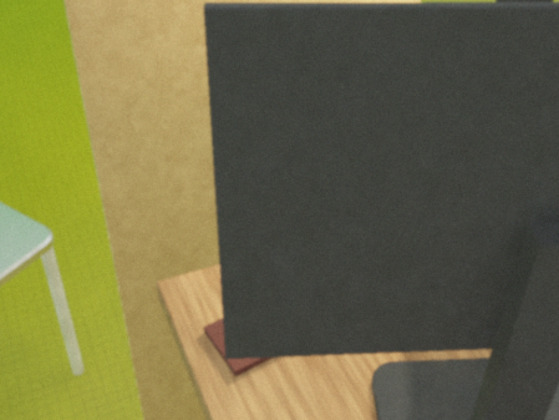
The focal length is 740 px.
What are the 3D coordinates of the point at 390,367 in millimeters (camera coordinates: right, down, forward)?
(115, 163, 769)

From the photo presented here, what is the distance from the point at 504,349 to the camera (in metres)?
0.594

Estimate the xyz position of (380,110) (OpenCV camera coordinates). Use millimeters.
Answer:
(64, -63, 467)

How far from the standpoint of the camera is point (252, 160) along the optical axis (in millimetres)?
489

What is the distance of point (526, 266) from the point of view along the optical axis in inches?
21.33

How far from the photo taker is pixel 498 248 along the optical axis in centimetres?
55.2

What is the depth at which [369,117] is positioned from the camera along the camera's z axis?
18.52 inches

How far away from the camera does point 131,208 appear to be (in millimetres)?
1184

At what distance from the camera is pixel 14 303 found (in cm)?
207.7

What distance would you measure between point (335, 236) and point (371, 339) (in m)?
0.123

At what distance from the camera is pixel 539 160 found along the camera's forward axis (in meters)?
0.498
